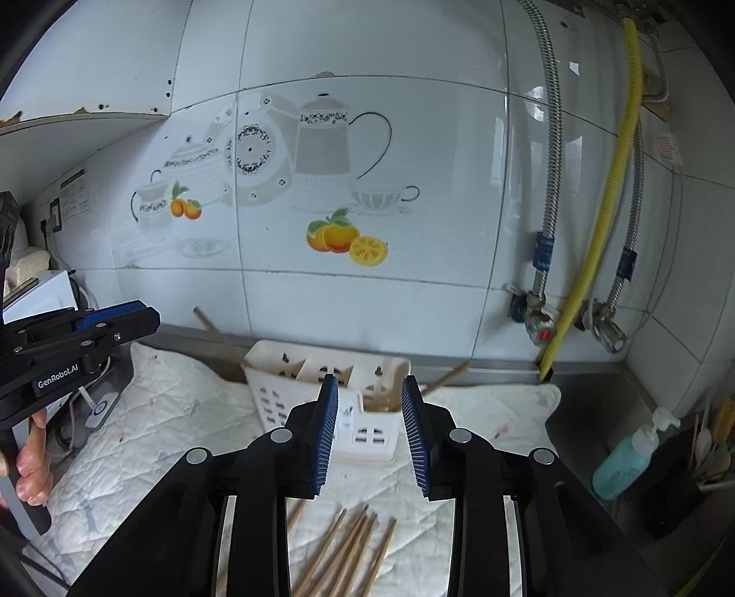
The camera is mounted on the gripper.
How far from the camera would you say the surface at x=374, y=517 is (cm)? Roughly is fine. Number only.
27
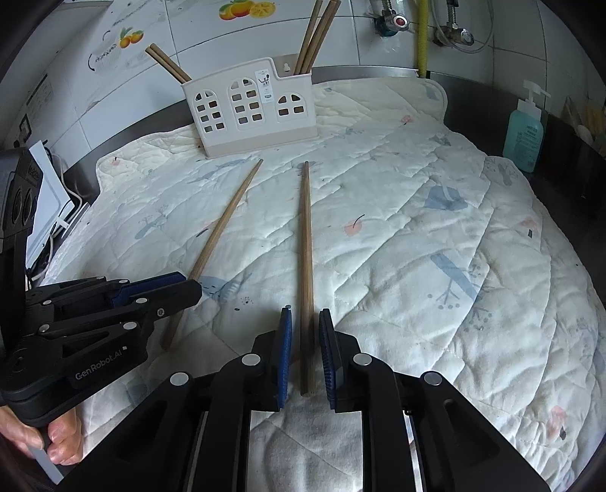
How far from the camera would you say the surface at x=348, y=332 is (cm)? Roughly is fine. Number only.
12
